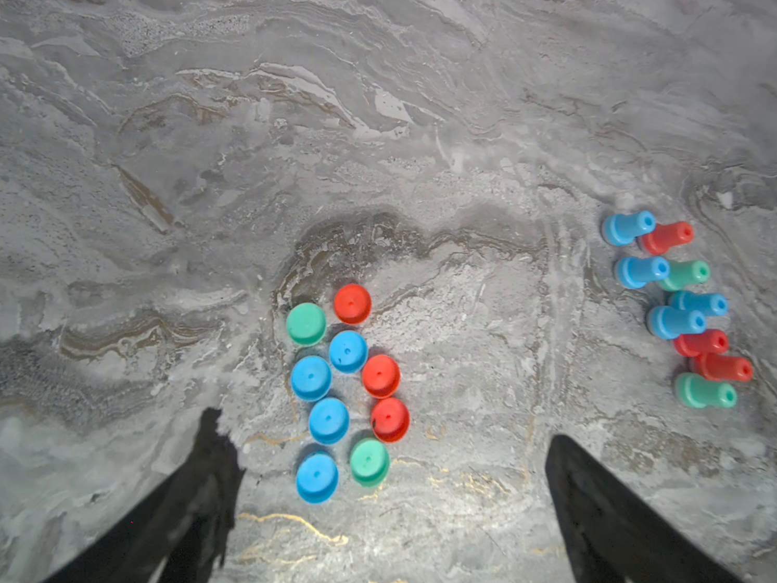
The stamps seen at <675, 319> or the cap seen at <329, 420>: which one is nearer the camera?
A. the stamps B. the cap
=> B
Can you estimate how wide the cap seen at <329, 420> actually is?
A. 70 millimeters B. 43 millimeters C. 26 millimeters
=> C
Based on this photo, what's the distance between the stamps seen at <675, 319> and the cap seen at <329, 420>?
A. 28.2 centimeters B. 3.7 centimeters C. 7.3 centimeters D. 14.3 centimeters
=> A
